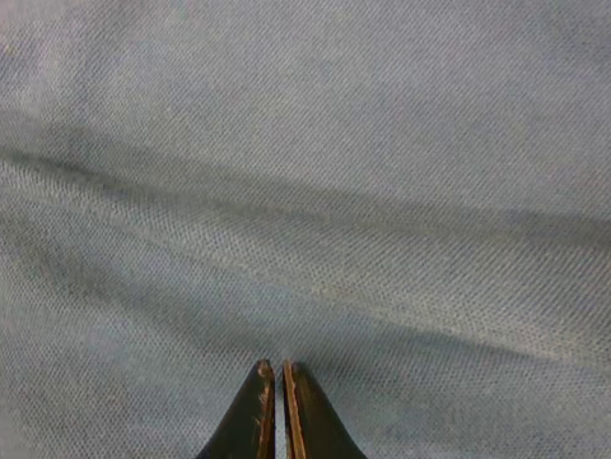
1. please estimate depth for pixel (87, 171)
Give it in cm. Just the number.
12.5
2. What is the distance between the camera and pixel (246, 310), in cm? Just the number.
11.6
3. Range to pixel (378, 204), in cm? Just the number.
12.0
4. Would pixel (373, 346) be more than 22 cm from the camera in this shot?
No.
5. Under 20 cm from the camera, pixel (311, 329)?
Yes.
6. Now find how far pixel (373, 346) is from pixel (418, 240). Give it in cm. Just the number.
3.2
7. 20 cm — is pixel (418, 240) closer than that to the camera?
Yes.
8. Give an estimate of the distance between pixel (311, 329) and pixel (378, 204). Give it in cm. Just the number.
4.0
